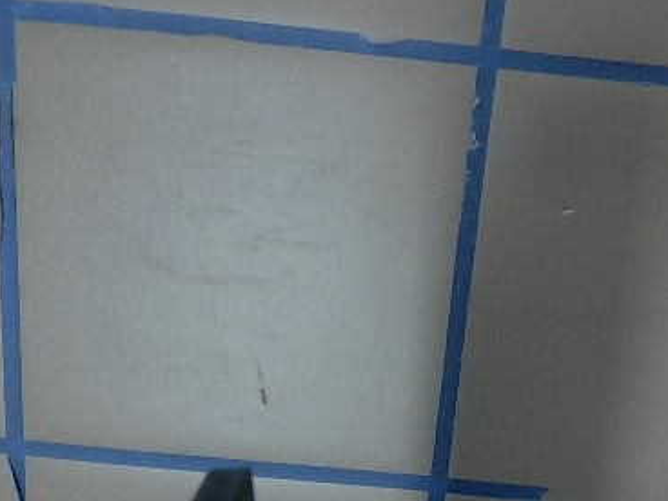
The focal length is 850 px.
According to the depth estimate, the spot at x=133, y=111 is 446 mm from the camera.
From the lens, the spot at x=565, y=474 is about 465 mm away.
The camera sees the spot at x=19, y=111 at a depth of 453 mm.
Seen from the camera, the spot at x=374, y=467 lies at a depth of 477 mm.
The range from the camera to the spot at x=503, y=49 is 417 mm.
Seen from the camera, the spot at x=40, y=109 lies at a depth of 451 mm.
